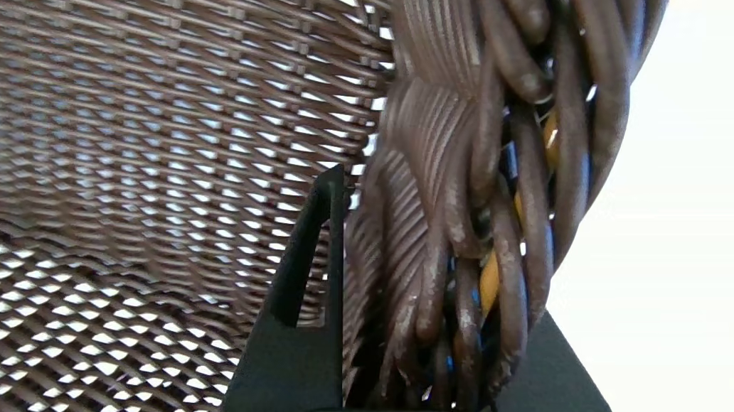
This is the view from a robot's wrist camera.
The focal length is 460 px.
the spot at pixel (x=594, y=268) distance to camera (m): 0.264
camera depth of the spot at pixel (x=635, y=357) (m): 0.294
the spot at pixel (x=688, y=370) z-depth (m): 0.301
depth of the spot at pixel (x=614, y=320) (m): 0.281
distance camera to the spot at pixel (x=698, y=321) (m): 0.285
